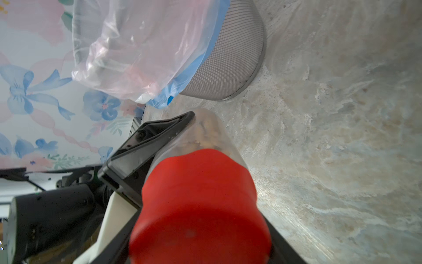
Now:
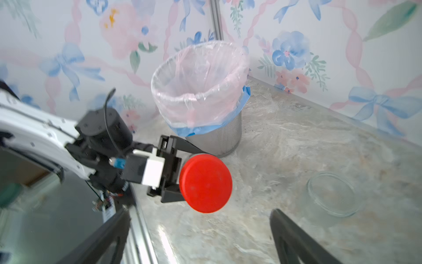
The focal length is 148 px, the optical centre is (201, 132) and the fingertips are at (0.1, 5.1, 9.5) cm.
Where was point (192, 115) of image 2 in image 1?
[139, 75]
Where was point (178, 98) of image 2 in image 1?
[87, 67]
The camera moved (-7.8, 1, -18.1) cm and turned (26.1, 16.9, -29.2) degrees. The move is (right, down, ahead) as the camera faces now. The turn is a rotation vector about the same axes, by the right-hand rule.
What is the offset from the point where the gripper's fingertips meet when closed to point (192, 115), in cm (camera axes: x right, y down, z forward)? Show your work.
In image 1: (139, 75)
Lens distortion: small
Without the rotation = (139, 75) rotated by (-26.1, -16.9, 29.2) degrees = (114, 105)
Shift in x = 114 − 192 = -78 px
Pixels from centre = 114 − 201 = -87 px
Depth = (focal length × move right − pixels from centre × move ahead) ÷ shift = (148 × (-7.8) − (-87) × (-18.1)) ÷ (-78) = (-1154.4 − 1574.7) ÷ (-78) = -2729.1 ÷ (-78) = 35.0 cm
Right of the camera ≈ -2.3 cm
Down from the camera ≈ -3.7 cm
Offset = (right, down, depth) − fingertips = (-2.3, -3.7, 35.0) − (0.1, 5.1, 9.5) = (-2.4, -8.8, 25.5) cm
Between the fingers? no
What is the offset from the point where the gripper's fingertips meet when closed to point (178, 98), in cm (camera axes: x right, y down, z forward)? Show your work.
In image 1: (87, 67)
Lens distortion: small
Without the rotation = (87, 67) rotated by (-26.1, -16.9, 29.2) degrees = (69, 69)
Shift in x = 69 − 178 = -109 px
Pixels from centre = 69 − 201 = -132 px
Depth = (focal length × move right − pixels from centre × move ahead) ÷ shift = (148 × (-7.8) − (-132) × (-18.1)) ÷ (-109) = (-1154.4 − 2389.2) ÷ (-109) = -3543.6 ÷ (-109) = 32.5 cm
Right of the camera ≈ -5.1 cm
Down from the camera ≈ -6.9 cm
Offset = (right, down, depth) − fingertips = (-5.1, -6.9, 32.5) − (0.1, 5.1, 9.5) = (-5.2, -12.0, 23.0) cm
Between the fingers? no
